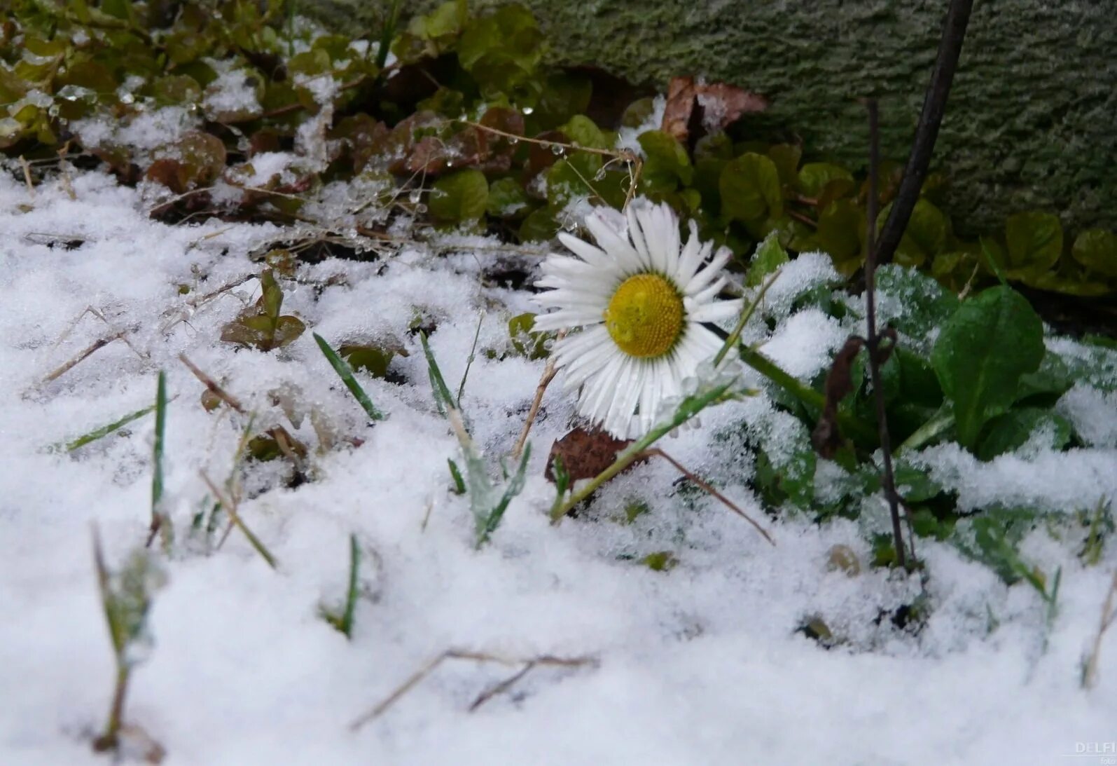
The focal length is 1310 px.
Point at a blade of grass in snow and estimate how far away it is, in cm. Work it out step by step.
Pixel: (473, 457)
Edges: (421, 332), (499, 522)
Size in the image = √((499 - 421)² + (522 - 332)²) = 205 px
Real size ≈ 2.3 cm
Distance from the camera = focal length · real size / size in the image = 1310 · 2.3 / 205 = 14.7 cm
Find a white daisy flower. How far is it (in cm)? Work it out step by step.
Pixel: (634, 312)
Edges: (613, 435), (651, 204)
Size in the image = √((651 - 613)² + (435 - 204)²) = 234 px
Real size ≈ 2.7 cm
Distance from the camera = focal length · real size / size in the image = 1310 · 2.7 / 234 = 15.1 cm
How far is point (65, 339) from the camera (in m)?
0.18
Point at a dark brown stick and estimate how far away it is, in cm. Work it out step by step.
Pixel: (875, 337)
Edges: (868, 101), (901, 565)
Size in the image = √((901 - 868)² + (565 - 101)²) = 465 px
Real size ≈ 4.8 cm
Distance from the camera = focal length · real size / size in the image = 1310 · 4.8 / 465 = 13.5 cm
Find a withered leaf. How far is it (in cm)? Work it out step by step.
Pixel: (833, 396)
Edges: (821, 454), (854, 336)
Size in the image = √((854 - 821)² + (454 - 336)²) = 123 px
Real size ≈ 1.3 cm
Distance from the camera = focal length · real size / size in the image = 1310 · 1.3 / 123 = 13.8 cm
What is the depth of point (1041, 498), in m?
0.15
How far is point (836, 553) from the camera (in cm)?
14.9
